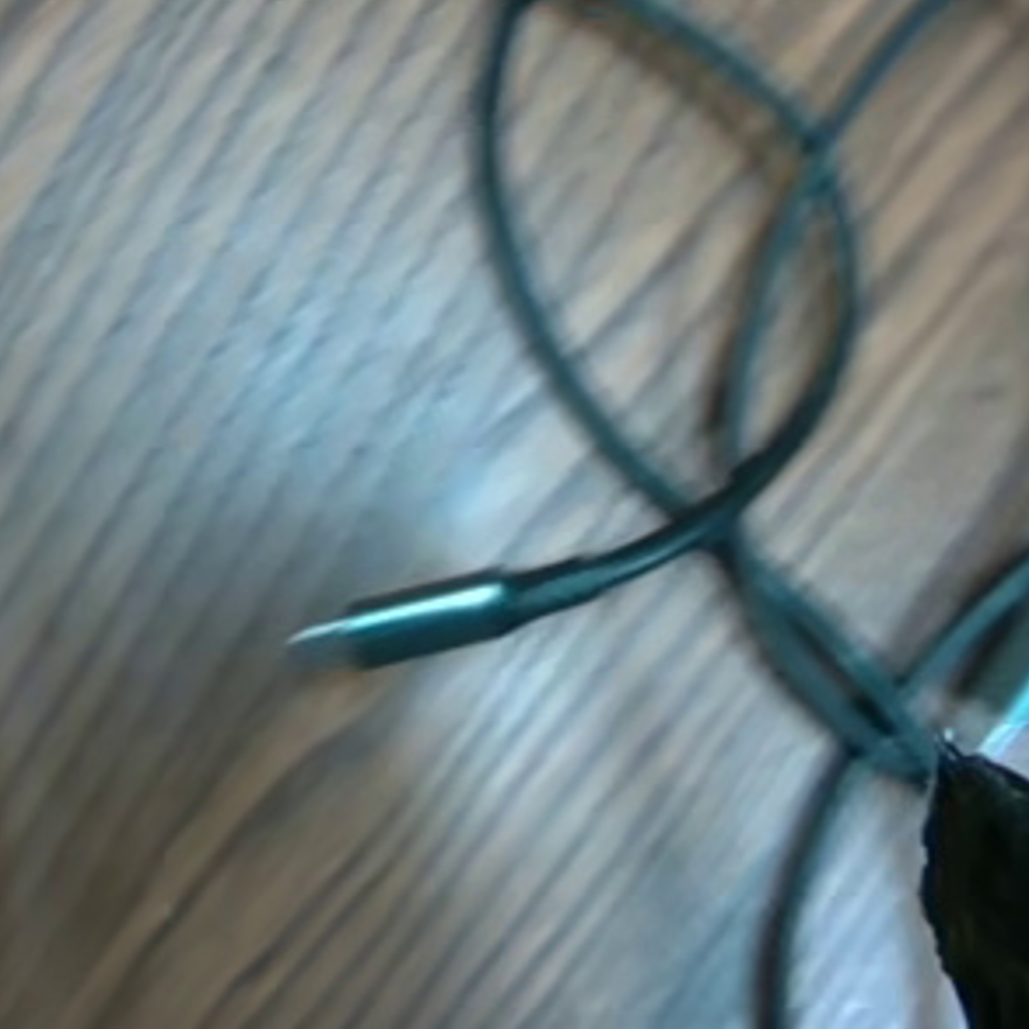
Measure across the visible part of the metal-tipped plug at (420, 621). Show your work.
True size ≈ 3.6 cm
Opposite edges: (293, 653), (517, 597)
Size in pixels = √((517 - 293)² + (653 - 597)²) = 231 px
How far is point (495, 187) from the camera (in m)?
0.187
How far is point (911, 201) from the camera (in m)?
0.192
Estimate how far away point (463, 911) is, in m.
0.170
